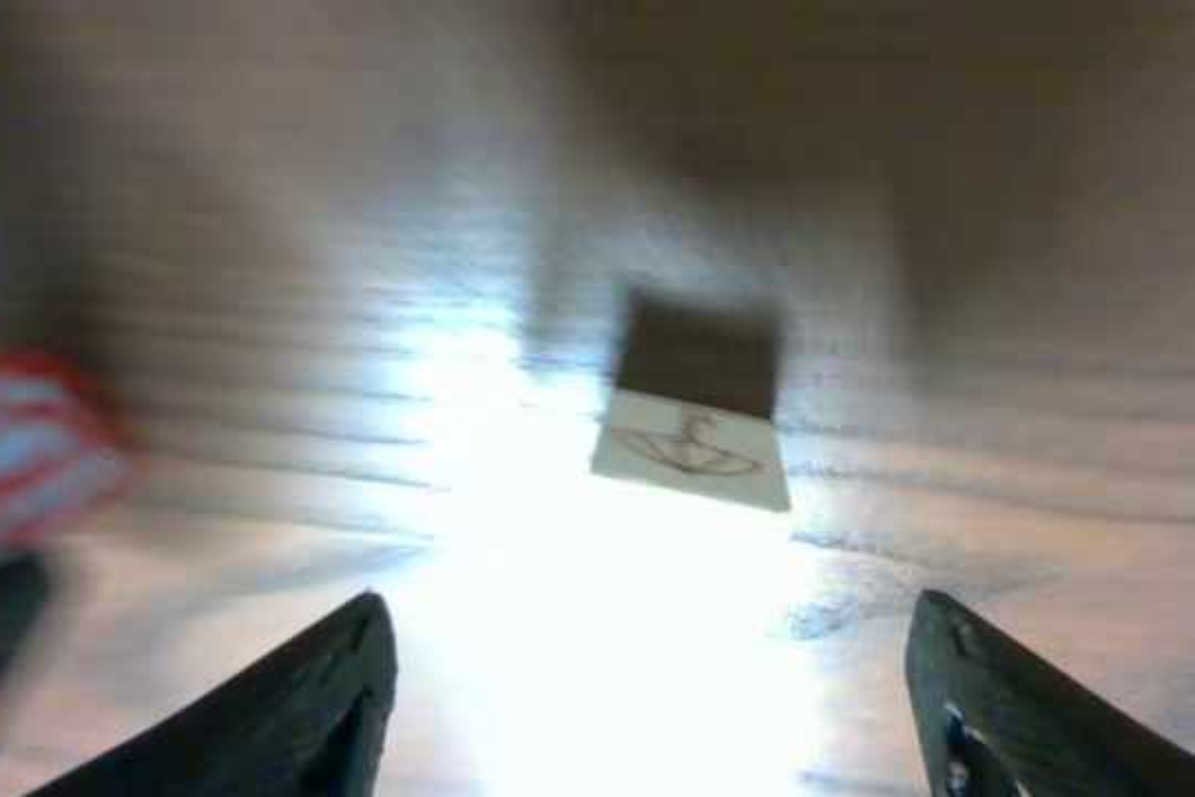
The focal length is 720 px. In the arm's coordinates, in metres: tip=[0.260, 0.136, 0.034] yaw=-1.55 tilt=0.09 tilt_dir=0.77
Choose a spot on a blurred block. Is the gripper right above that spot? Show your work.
Blurred block: pixel (691, 446)
Spot straight below the gripper: (656, 485)
Error right in the picture ≈ 0.006 m
Error up in the picture ≈ 0.014 m
Picture right, in the arm's axes = (cos(yaw), sin(yaw)) = (cos(-1.55), sin(-1.55)) = (0.021, -1.000)
Picture up, in the arm's axes = (-sin(yaw), cos(yaw)) = (1.000, 0.021)
Move = error right × picture right + error up × picture up = 0.006 × (0.021, -1.000) + 0.014 × (1.000, 0.021) = (0.014, -0.006) m
Target = tip + move = (0.260, 0.136) + (0.014, -0.006) = (0.274, 0.130) m
Length of the move = √(0.014² + (-0.006)²) = 0.015 m
Lined up (within 0.02 m)? 0.015 < 0.02, so yes
